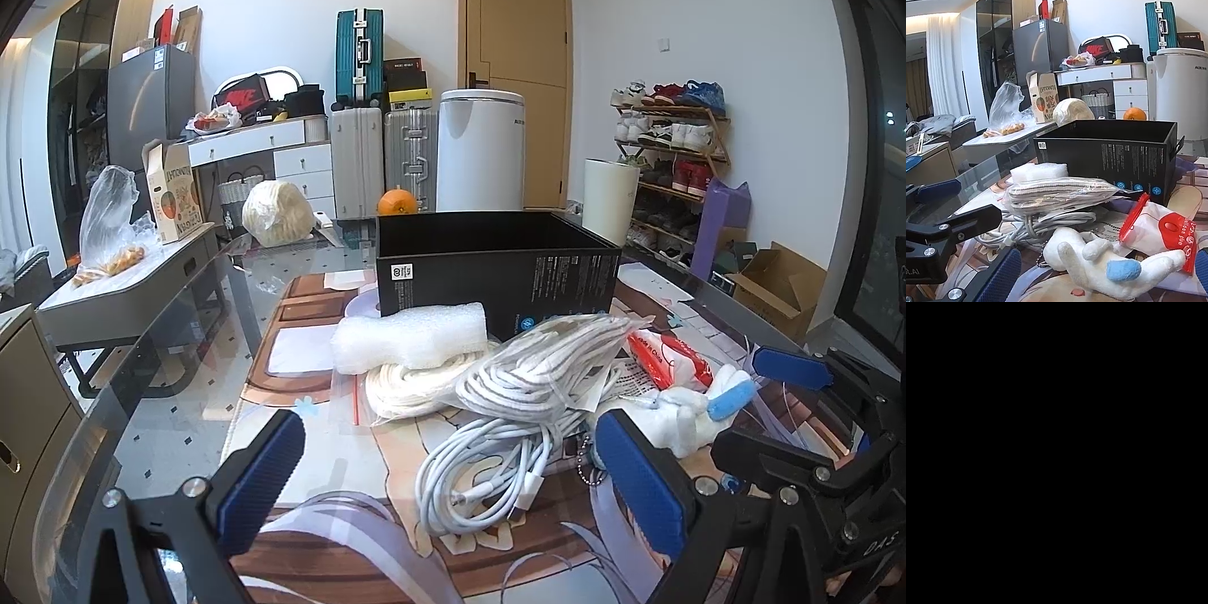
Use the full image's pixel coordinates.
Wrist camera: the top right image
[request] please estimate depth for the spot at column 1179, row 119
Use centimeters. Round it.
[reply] About 43 cm from the camera.
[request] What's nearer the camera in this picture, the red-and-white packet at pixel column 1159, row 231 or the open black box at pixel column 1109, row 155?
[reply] That's the red-and-white packet.
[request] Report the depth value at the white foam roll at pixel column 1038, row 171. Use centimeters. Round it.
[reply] 26 cm from the camera.
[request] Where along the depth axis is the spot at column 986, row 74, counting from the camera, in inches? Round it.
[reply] Close to 118 in.
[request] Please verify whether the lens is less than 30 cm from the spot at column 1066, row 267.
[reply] Yep
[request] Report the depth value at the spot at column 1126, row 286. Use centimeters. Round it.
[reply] Roughly 10 cm from the viewpoint.
